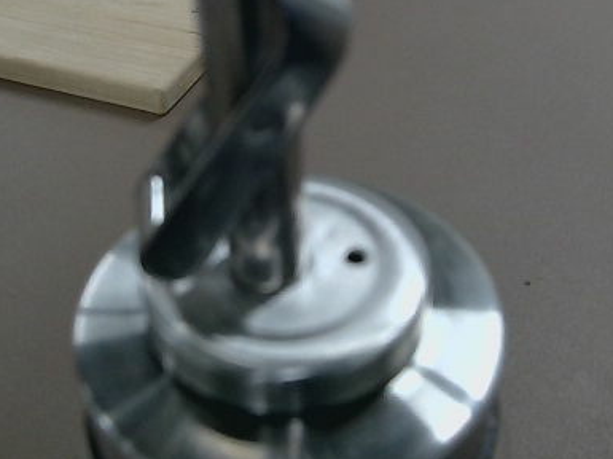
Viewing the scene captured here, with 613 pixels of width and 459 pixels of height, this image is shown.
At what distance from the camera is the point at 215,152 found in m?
0.069

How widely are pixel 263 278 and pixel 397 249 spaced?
0.056 feet

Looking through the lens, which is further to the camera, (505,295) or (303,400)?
(505,295)

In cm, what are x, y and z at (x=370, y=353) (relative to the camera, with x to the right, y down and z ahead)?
(0.7, 1.3, 7.9)

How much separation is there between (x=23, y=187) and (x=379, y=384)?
0.318 metres

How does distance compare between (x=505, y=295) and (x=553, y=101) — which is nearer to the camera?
(x=505, y=295)

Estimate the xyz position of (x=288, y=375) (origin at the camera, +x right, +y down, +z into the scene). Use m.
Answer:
(-0.002, 0.015, 0.077)

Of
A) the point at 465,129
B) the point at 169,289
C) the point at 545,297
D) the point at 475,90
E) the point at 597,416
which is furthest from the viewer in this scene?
the point at 475,90

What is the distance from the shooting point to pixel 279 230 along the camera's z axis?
79 mm

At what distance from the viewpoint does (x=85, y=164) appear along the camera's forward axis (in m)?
0.373

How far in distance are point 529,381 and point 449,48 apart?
0.244 metres

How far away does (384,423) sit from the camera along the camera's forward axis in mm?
81

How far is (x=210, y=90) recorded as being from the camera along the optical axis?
0.069m

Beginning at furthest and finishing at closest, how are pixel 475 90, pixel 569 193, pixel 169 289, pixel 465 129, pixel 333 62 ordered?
pixel 475 90, pixel 465 129, pixel 569 193, pixel 169 289, pixel 333 62

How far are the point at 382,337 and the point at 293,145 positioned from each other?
0.024m

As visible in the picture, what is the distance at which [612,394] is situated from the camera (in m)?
0.275

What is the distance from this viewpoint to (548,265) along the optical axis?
12.67 inches

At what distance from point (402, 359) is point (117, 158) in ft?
1.040

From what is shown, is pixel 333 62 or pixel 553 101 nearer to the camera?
pixel 333 62

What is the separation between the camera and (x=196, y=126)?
0.072m

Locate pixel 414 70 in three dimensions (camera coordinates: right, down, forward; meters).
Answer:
(0.064, -0.094, 0.437)

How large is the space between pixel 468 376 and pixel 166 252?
0.036 m

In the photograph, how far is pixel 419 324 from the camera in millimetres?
84
